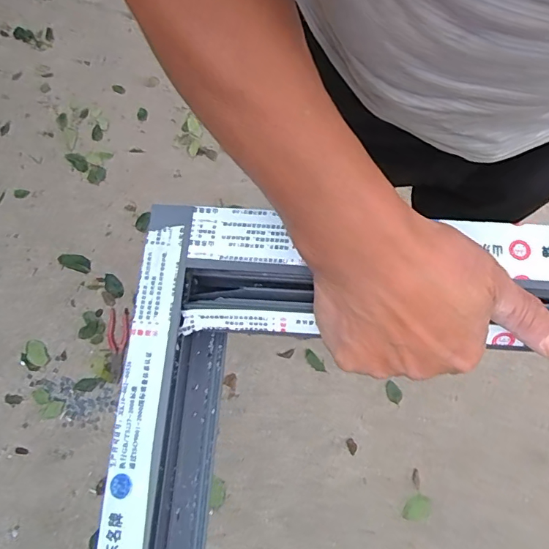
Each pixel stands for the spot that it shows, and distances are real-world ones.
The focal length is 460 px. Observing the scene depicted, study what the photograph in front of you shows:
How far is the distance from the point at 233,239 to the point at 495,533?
1155mm

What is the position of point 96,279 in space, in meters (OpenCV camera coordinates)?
(-0.498, 0.015, 1.280)

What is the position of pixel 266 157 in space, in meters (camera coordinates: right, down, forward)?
(-0.004, -0.059, 0.231)

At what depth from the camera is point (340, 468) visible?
1.116m

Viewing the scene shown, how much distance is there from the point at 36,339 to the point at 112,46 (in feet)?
3.202

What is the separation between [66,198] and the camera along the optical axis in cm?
136.5

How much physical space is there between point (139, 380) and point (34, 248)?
1.201m

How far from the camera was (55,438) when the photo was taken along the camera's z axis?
1147 mm

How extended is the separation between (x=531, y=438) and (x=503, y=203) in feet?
2.865

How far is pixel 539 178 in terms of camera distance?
1.539 ft

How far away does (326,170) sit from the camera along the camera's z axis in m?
0.221

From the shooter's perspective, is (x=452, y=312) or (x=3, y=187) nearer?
(x=452, y=312)

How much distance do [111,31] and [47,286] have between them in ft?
2.986

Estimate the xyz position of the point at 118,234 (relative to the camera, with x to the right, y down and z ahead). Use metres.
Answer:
(-0.449, -0.115, 1.323)

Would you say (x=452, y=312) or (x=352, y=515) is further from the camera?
(x=352, y=515)

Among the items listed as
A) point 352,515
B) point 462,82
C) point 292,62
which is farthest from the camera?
point 352,515

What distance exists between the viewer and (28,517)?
42.93 inches

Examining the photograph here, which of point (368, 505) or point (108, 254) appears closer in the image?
point (368, 505)

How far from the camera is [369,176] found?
0.734 feet

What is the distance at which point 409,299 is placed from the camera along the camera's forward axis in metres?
0.244

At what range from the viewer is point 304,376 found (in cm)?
114.7

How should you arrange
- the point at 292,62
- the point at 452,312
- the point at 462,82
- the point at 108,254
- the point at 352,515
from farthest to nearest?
1. the point at 108,254
2. the point at 352,515
3. the point at 462,82
4. the point at 452,312
5. the point at 292,62

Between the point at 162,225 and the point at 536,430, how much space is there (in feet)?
3.840
